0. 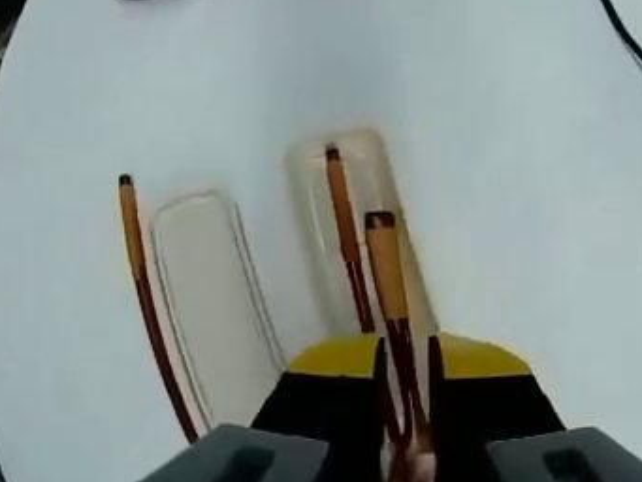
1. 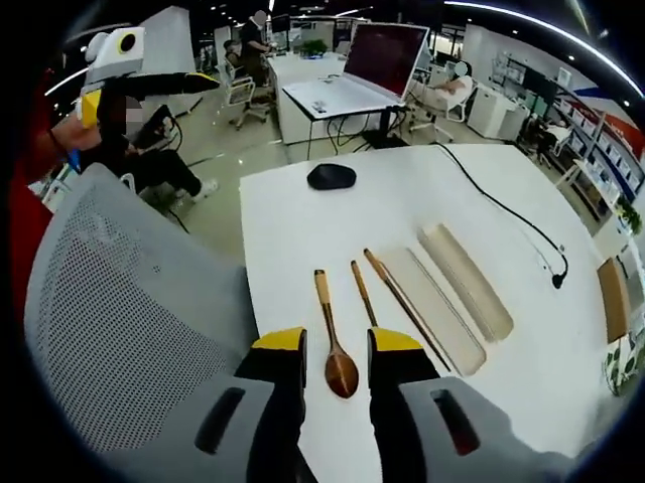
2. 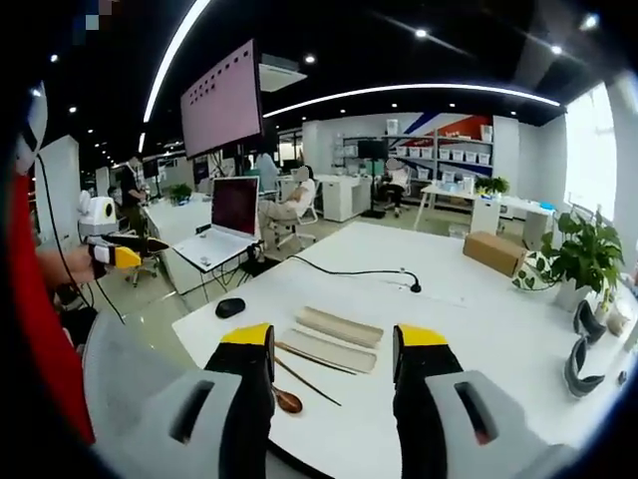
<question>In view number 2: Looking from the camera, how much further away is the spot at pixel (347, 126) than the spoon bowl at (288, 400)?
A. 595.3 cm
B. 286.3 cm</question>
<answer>A</answer>
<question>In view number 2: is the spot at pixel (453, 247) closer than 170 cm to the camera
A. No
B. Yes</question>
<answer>B</answer>
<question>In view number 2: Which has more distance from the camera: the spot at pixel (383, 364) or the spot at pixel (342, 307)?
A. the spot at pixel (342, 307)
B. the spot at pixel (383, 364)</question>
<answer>A</answer>
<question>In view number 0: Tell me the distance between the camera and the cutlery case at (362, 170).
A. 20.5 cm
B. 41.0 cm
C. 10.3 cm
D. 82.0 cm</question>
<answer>A</answer>
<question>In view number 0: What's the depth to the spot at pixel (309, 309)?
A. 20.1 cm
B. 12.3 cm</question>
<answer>A</answer>
